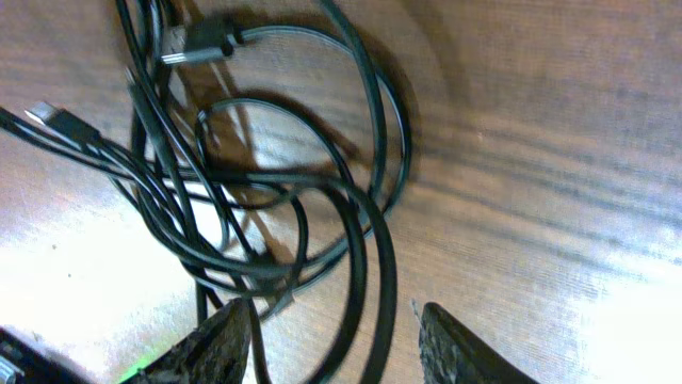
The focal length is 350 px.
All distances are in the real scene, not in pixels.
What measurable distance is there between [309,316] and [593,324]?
0.114 meters

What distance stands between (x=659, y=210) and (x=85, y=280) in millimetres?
337

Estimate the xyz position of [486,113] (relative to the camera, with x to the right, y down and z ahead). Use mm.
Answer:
(44, -23, 102)

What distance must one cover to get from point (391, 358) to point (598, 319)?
0.272ft

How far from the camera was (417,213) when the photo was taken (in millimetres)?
124

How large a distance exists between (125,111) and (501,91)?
0.558 feet

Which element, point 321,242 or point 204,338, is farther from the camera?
point 321,242

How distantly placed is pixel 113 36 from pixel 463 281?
0.183 metres

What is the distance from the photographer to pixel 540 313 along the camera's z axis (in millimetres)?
117

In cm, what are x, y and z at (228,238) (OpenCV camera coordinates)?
(-5.3, 2.3, 16.8)

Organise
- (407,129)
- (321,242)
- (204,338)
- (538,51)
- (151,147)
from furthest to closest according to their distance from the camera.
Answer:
1. (151,147)
2. (321,242)
3. (407,129)
4. (538,51)
5. (204,338)

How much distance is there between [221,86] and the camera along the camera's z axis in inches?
5.50

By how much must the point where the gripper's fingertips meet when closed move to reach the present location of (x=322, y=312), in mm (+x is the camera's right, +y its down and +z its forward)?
(-7, 23, 69)

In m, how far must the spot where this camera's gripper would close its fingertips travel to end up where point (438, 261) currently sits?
0.050

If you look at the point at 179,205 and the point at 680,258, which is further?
the point at 179,205

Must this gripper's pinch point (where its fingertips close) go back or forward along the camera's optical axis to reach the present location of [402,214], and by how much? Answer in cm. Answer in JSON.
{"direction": "forward", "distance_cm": 3.1}

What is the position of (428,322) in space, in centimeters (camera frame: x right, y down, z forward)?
(2.3, 3.3, 8.6)

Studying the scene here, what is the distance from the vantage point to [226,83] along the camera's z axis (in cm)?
13.8

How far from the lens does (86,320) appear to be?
297 millimetres

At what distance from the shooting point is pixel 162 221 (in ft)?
0.494

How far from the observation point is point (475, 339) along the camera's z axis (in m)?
0.070

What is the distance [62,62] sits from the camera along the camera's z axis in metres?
0.179

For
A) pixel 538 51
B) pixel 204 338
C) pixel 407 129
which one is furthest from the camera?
pixel 407 129

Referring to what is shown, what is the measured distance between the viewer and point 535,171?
10.2 centimetres

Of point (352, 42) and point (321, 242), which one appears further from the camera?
point (321, 242)

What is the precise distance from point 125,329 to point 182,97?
8.42 inches

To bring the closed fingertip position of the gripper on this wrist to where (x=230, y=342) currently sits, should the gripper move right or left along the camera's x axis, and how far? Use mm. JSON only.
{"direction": "left", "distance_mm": 24}
